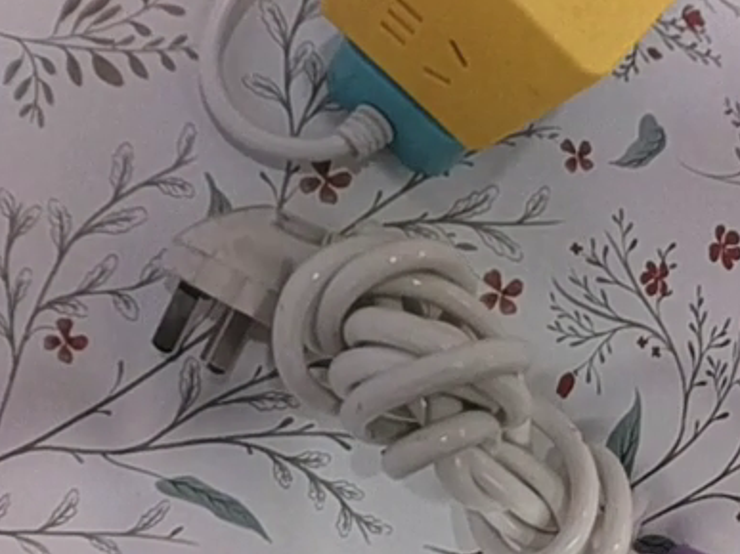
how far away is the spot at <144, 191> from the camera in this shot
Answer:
Roughly 17.9cm from the viewpoint.
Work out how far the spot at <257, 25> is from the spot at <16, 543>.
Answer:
I'd say 16.8cm.
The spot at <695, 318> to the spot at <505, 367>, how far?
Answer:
That's roughly 11.4cm.
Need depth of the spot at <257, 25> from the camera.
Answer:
That's 19.0cm.
